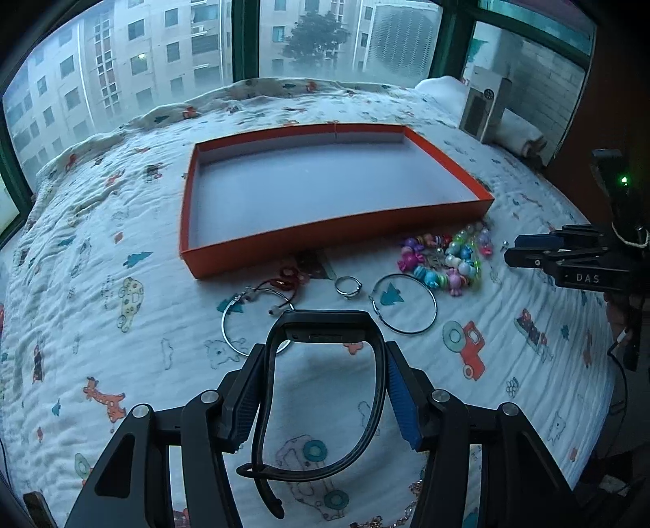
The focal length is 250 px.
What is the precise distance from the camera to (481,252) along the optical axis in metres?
0.21

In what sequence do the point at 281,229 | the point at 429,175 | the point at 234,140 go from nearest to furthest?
the point at 281,229 < the point at 234,140 < the point at 429,175

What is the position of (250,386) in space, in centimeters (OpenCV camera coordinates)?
(-2.6, 3.6, 7.9)

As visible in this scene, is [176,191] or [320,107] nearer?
[176,191]

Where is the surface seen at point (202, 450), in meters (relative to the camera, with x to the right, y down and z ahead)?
(-0.032, 0.043, 0.047)

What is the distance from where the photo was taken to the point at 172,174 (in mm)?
250

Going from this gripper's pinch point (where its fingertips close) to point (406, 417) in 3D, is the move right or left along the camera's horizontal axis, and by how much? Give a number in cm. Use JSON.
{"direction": "right", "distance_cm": 2.8}

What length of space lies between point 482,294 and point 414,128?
14.52 inches

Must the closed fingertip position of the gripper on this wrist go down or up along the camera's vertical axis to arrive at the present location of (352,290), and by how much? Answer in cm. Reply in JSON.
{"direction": "up", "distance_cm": 2.9}

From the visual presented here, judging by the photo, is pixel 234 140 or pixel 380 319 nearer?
pixel 380 319

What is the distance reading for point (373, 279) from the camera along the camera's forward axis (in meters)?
0.18

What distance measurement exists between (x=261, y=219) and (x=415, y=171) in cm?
20.4

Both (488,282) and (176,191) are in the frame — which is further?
(176,191)

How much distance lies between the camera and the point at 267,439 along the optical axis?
114 millimetres

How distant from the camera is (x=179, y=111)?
34.4 centimetres

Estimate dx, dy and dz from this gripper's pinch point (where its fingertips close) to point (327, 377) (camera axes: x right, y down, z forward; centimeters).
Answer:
(0.1, 2.0, 0.7)

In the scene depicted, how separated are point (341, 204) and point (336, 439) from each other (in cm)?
19.3

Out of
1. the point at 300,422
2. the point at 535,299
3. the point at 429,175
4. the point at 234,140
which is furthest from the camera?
the point at 429,175

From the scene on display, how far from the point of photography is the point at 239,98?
1.252 ft

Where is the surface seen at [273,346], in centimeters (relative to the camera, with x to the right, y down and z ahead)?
(-2.4, 3.0, 11.3)

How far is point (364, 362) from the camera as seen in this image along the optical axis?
0.471ft

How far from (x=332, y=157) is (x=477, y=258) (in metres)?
0.20

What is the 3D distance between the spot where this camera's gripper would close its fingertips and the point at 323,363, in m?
0.02

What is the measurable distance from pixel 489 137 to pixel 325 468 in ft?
2.11

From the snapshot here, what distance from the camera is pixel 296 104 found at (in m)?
0.39

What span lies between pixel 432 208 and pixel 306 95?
0.44m

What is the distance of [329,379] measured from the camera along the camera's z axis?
0.14 m
